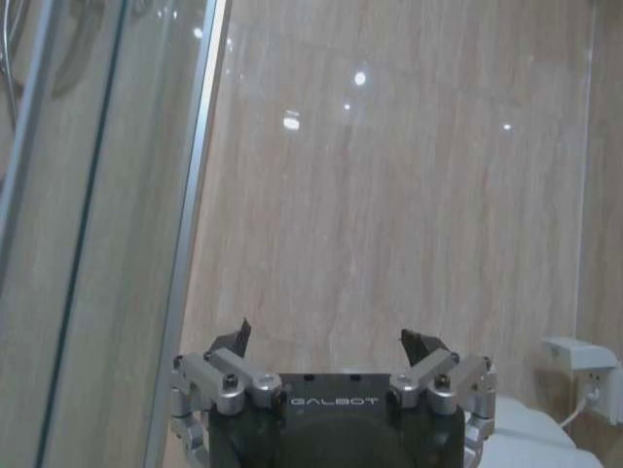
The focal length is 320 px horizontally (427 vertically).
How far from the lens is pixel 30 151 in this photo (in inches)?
12.78

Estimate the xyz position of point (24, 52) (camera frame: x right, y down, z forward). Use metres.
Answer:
(-0.678, -0.330, 0.746)

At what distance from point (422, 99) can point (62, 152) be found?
81.9cm

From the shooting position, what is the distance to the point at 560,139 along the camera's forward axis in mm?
889

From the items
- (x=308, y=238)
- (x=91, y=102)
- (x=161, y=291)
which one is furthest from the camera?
(x=308, y=238)

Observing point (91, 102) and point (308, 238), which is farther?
point (308, 238)

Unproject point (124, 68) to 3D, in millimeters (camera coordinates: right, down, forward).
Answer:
(-254, -172, 425)

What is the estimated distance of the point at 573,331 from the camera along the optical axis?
824mm

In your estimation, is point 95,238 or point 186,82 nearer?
point 95,238

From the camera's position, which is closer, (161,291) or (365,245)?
(161,291)

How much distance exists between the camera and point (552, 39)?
0.920 metres

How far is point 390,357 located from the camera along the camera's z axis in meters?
0.786

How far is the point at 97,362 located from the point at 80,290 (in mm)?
147

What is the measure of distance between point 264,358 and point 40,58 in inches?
22.80

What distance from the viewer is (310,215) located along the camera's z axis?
0.816 meters

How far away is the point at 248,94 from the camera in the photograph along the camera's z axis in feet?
2.740

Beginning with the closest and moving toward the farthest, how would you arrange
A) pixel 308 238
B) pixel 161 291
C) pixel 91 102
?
1. pixel 91 102
2. pixel 161 291
3. pixel 308 238

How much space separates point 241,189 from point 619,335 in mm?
983

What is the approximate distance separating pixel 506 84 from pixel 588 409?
2.222 ft

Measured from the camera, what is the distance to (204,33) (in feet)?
2.557

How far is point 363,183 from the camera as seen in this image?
839 millimetres

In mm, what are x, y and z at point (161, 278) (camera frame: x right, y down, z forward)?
(-325, 64, 678)

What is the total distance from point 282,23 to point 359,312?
2.019 feet
